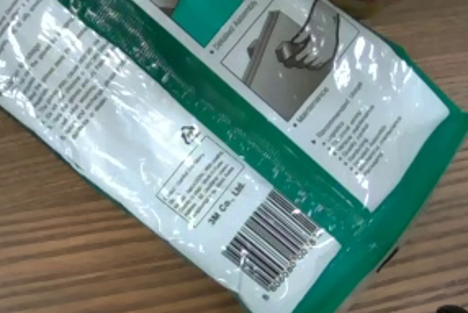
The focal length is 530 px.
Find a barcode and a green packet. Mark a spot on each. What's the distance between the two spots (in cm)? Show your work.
Barcode: at (270, 243), depth ≈ 23.1 cm
Green packet: at (257, 125), depth ≈ 22.4 cm
Gap across the image ≈ 5.1 cm
Depth gap = 23.1 - 22.4 = 0.7 cm
Total distance = √(gap across the image² + depth gap²) = √(5.1² + 0.7²) = 5.1 cm
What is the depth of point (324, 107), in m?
0.227
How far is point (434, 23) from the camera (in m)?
0.284
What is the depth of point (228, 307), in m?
0.261
